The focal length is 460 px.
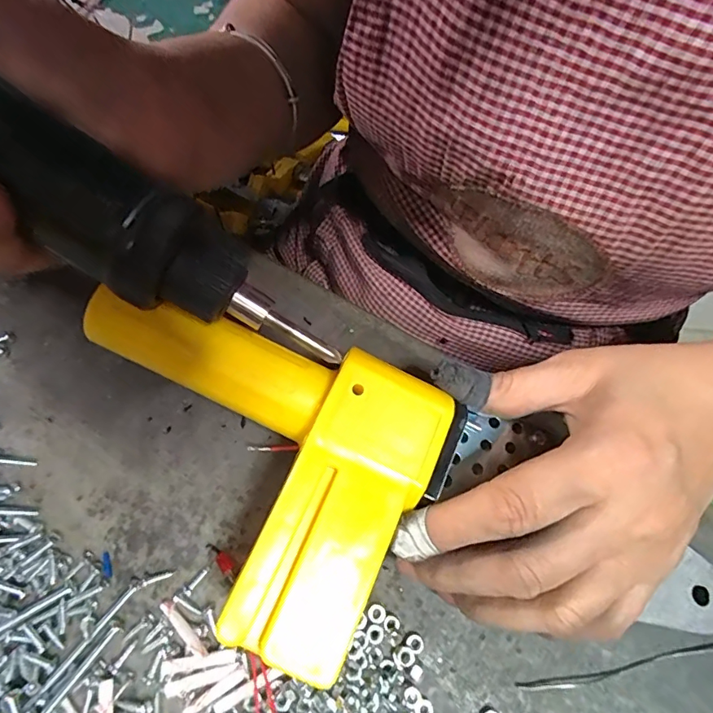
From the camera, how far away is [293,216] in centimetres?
47.1

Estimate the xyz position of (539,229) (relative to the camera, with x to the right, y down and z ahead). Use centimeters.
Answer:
(8.9, -6.2, 22.7)

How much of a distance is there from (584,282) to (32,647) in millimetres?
307

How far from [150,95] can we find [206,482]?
16.3cm

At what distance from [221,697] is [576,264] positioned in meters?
0.252

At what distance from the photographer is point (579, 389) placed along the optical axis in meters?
0.180

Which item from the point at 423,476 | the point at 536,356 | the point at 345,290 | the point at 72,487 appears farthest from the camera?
the point at 345,290

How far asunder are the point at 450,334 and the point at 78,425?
0.240 meters

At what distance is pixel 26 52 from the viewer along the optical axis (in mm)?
151

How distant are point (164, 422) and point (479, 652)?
0.570 feet

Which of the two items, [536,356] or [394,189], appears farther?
[536,356]

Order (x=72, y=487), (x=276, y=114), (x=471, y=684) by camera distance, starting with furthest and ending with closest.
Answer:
(x=276, y=114) > (x=72, y=487) > (x=471, y=684)

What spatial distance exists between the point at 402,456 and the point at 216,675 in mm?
116

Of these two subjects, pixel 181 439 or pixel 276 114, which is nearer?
pixel 181 439

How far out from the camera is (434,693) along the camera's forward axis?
7.33 inches

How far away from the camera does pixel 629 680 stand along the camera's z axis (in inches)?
7.46

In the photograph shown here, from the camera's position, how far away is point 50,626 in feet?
0.619

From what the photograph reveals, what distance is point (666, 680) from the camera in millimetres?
190

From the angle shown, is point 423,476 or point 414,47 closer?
point 423,476

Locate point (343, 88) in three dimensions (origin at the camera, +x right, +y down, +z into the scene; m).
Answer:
(-0.006, -0.137, 0.236)

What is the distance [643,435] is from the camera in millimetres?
154

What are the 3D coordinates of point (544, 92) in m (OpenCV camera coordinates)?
(0.076, -0.107, 0.187)

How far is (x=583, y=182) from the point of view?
20.4 centimetres
